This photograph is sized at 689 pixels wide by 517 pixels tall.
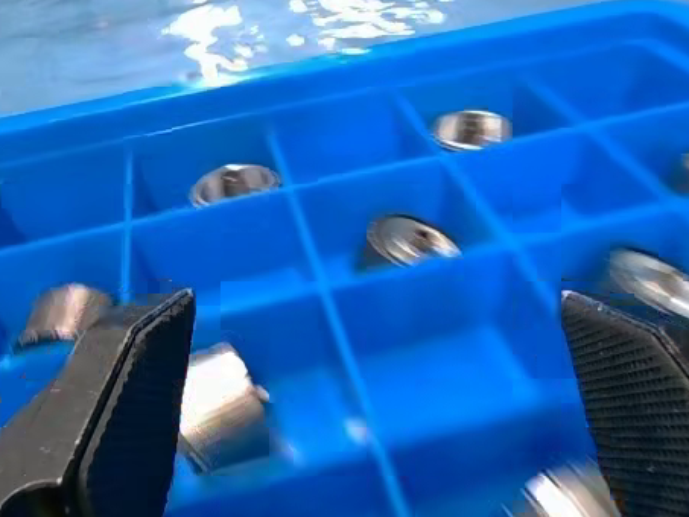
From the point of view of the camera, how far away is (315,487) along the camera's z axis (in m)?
0.126

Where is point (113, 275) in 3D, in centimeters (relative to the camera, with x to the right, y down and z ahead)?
(-7.5, 0.6, 19.0)

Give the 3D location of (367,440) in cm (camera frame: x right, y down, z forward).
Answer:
(0.5, 3.7, 12.4)

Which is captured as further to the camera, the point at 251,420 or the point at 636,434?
the point at 251,420

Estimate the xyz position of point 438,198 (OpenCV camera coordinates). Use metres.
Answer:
(0.032, -0.021, 0.209)

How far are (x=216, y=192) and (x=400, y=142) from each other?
0.077m

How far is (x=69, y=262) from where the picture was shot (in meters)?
0.185

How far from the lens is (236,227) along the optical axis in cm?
19.6

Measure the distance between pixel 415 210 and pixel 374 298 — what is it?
5.2cm

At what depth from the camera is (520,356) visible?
17.1 cm

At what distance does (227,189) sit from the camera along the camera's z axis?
0.711ft

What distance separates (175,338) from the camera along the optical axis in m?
0.088

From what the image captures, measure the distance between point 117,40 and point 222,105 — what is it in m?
0.255

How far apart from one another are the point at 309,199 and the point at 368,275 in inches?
1.79

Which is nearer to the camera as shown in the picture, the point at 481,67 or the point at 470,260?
the point at 470,260

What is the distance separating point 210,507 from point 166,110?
0.146 m

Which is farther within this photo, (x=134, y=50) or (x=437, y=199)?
(x=134, y=50)

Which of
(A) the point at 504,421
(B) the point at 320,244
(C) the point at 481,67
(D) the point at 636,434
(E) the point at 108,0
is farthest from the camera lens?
(E) the point at 108,0

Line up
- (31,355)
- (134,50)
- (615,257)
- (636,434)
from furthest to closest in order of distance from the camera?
(134,50), (615,257), (31,355), (636,434)

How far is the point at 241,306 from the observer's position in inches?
6.20

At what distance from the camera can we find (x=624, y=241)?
181mm

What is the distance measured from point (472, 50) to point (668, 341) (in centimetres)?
18.6

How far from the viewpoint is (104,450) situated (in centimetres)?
6.2
